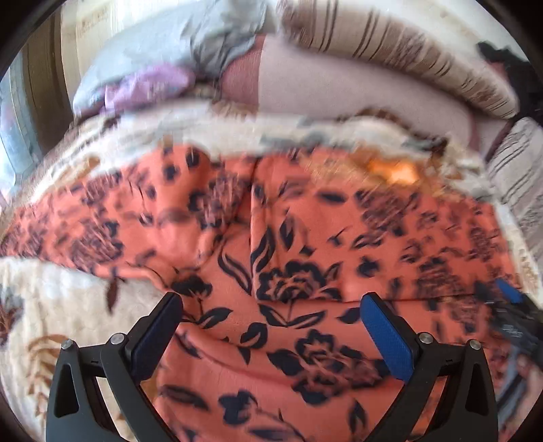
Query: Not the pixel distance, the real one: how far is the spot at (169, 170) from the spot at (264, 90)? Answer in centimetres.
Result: 32 centimetres
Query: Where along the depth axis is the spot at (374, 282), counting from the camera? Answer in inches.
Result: 6 inches
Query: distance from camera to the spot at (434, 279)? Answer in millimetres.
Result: 147 millimetres
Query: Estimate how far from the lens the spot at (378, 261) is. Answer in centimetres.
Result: 16 centimetres
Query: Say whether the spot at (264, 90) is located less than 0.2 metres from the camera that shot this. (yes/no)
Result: no
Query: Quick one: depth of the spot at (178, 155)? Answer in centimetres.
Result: 19 centimetres
